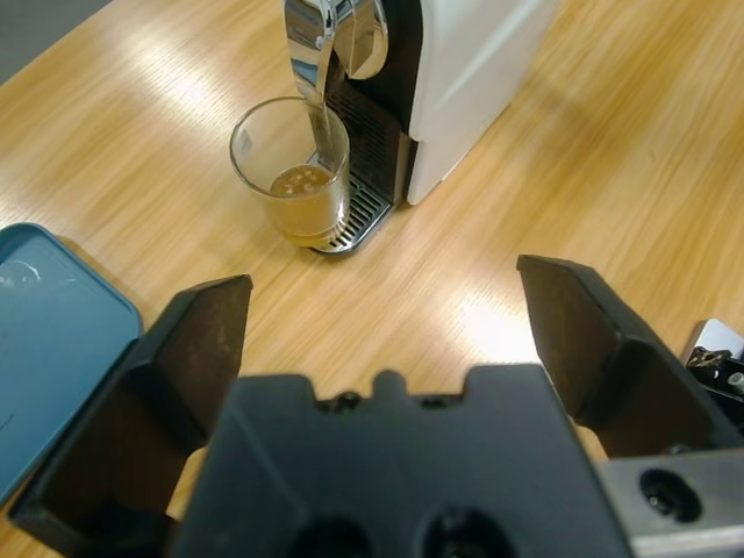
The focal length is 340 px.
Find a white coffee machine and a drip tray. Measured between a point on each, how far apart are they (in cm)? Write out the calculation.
White coffee machine: at (416, 74), depth ≈ 17.2 cm
Drip tray: at (367, 212), depth ≈ 29.6 cm
Difference in the image plane ≈ 4.6 cm
Depth difference = 29.6 − 17.2 = 12.4 cm
Distance = √(difference in the image plane² + depth difference²) = √(4.6² + 12.4²) = 13.2 cm
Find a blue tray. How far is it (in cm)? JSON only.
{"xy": [65, 322], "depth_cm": 28.1}
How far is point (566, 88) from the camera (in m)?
0.371
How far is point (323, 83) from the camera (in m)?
0.173
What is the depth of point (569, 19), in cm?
39.7
